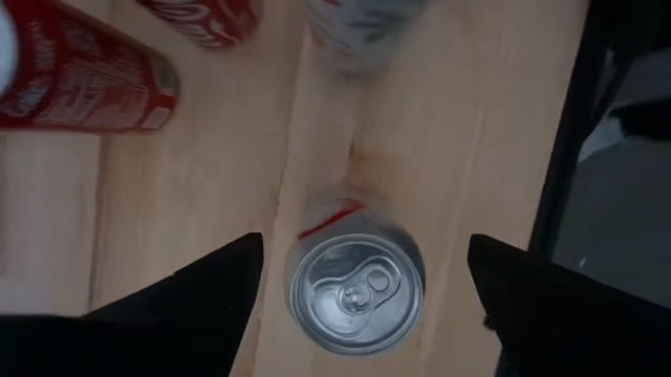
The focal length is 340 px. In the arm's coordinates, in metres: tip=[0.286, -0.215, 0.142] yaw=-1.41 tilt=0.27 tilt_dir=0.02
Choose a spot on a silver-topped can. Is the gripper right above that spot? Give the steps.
Silver-topped can: pixel (356, 291)
Where the gripper would land: (360, 234)
Gap right in the image: about -0.002 m
Gap up in the image: about -0.023 m
Image right, in the arm's axes = (cos(yaw), sin(yaw)) = (cos(-1.41), sin(-1.41)) = (0.160, -0.987)
Image up, in the arm's axes = (-sin(yaw), cos(yaw)) = (0.987, 0.160)
Move = gap right * image right + gap up * image up = -0.002 * (0.160, -0.987) + (-0.023) * (0.987, 0.160) = (-0.023, -0.002) m
Target = tip + move = (0.286, -0.215) + (-0.023, -0.002) = (0.263, -0.217) m
Length of the move = sqrt((-0.023)^2 + (-0.002)^2) = 0.023 m
Lined up (within 0.02 m)? 0.023 >= 0.02, so no
